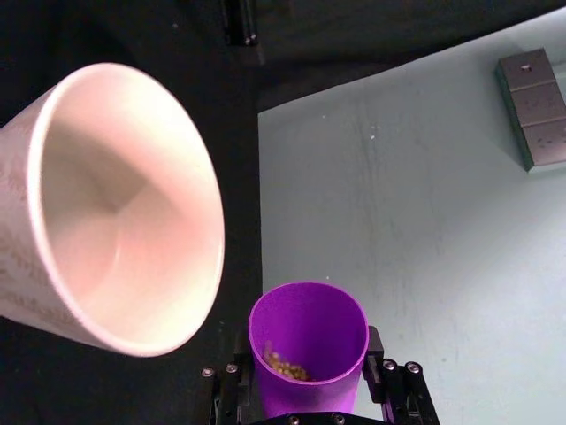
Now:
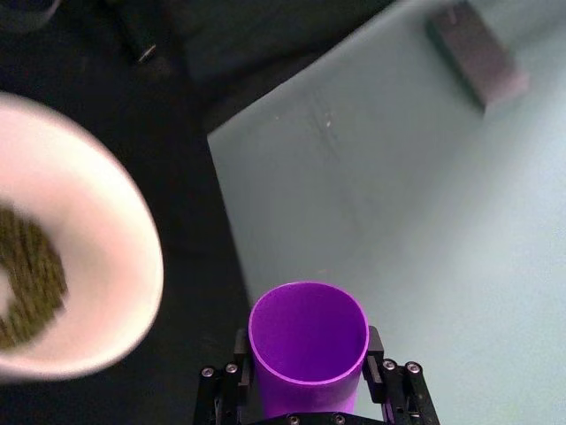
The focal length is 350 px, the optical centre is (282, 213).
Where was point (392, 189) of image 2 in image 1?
[418, 216]
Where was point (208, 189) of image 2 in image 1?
[252, 173]
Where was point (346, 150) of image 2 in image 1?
[383, 166]
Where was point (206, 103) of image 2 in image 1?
[261, 83]
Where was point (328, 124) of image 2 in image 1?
[372, 137]
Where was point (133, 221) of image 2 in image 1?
[211, 203]
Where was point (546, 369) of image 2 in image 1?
out of view
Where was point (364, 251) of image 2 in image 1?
[376, 268]
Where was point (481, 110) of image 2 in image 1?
[527, 165]
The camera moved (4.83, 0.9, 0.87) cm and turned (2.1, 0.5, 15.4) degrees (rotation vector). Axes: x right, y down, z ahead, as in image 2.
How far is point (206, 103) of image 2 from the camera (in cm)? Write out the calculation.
Same point in image 1: (261, 83)
Lens distortion: small
Corrected for the turn = (261, 83) rotated by (-2.1, -0.5, -15.4) degrees = (227, 108)
Disparity in x = 227 - 206 = 21 px
Pixels from centre = 227 - 282 = -55 px
Depth = (focal length * move right - pixels from centre * move ahead) / disparity = (350 * 4.83 - (-55) * 0.87) / 21 = (1690.5 - (-47.85)) / 21 = 1738.35 / 21 = 82.8 cm
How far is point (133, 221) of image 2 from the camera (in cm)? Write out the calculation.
Same point in image 1: (211, 203)
Lens distortion: small
Corrected for the turn = (211, 203) rotated by (-2.1, -0.5, -15.4) degrees = (209, 235)
Disparity in x = 209 - 133 = 76 px
Pixels from centre = 209 - 282 = -73 px
Depth = (focal length * move right - pixels from centre * move ahead) / disparity = (350 * 4.83 - (-73) * 0.87) / 76 = (1690.5 - (-63.51)) / 76 = 1754.01 / 76 = 23.1 cm
